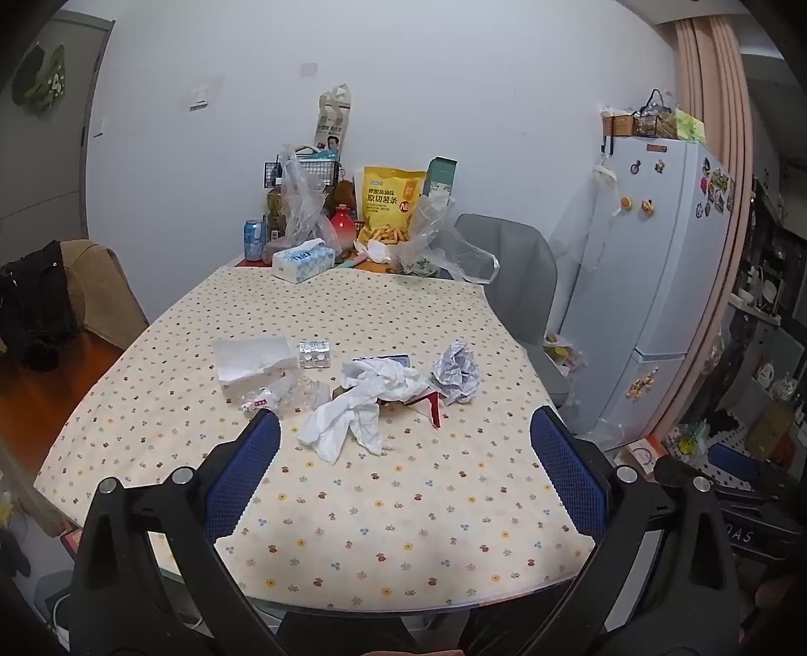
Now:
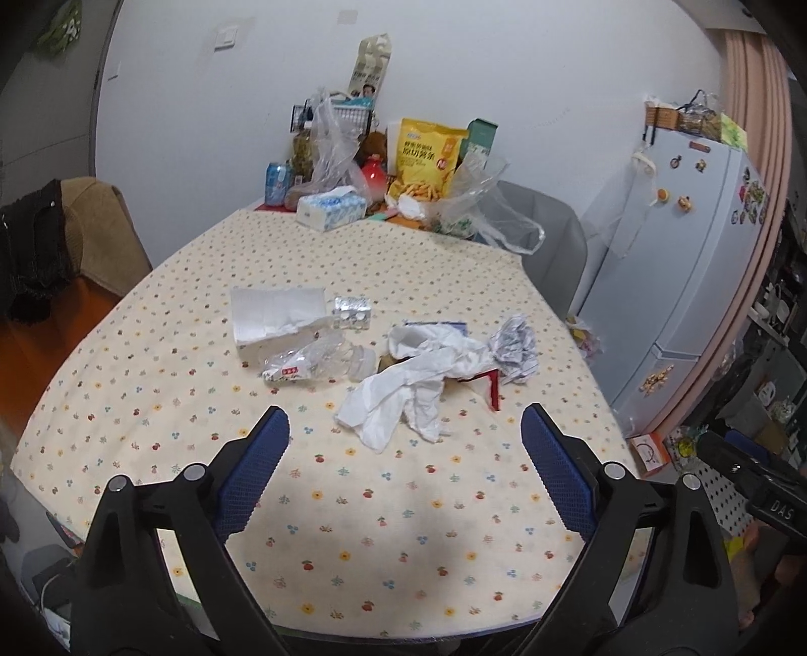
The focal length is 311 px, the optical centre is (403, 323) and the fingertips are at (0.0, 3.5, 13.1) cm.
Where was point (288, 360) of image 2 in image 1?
[259, 394]
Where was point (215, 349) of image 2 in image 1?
[205, 390]
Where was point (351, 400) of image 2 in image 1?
[308, 423]
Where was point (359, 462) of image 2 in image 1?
[316, 472]
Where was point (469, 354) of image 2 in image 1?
[407, 381]
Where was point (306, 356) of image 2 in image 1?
[273, 390]
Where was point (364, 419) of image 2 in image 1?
[318, 438]
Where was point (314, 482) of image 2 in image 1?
[280, 487]
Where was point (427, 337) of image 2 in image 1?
[365, 369]
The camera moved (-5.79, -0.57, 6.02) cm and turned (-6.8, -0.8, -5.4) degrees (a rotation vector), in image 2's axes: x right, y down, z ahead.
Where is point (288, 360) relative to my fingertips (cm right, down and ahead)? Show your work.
Same point in image 1: (259, 394)
Lens distortion: too large to triangulate
Estimated depth ≈ 24.9 cm
Right of the camera ≈ -9.7 cm
Down from the camera ≈ 3.1 cm
From the fingertips = (right, down, depth) − fingertips = (-9.7, 3.1, 24.9) − (0.0, 3.5, 13.1) = (-9.7, -0.4, 11.8) cm
Between the fingers? no
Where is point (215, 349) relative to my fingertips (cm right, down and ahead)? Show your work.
Same point in image 1: (205, 390)
Lens distortion: too large to triangulate
Estimated depth ≈ 28.1 cm
Right of the camera ≈ -19.5 cm
Down from the camera ≈ 2.7 cm
From the fingertips = (right, down, depth) − fingertips = (-19.5, 2.7, 28.1) − (0.0, 3.5, 13.1) = (-19.5, -0.8, 15.0) cm
Between the fingers? no
